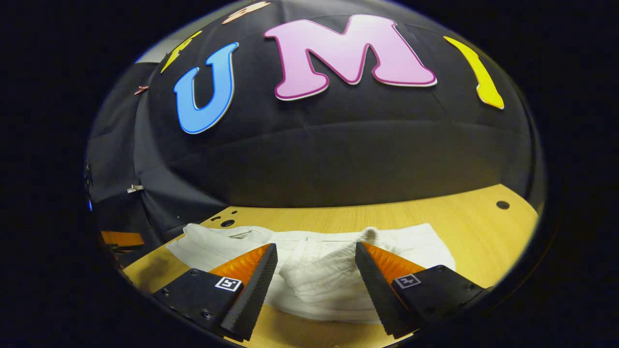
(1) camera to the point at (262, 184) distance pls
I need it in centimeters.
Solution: 46.8 cm
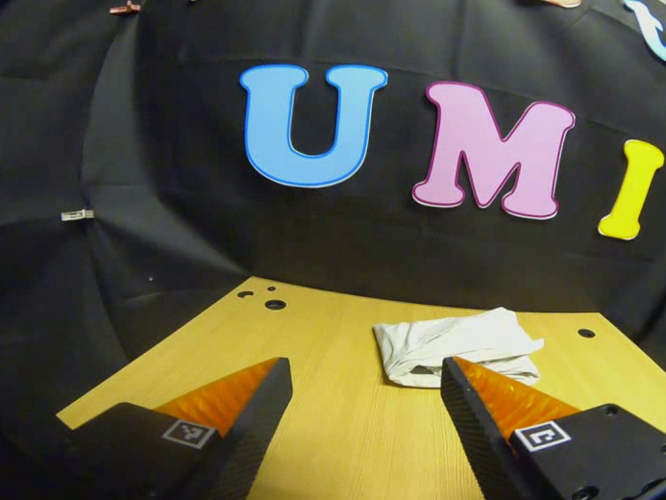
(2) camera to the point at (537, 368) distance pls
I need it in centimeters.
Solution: 49.8 cm
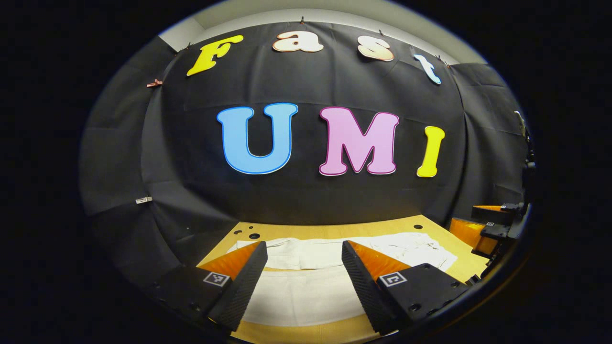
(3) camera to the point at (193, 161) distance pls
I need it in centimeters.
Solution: 57.3 cm
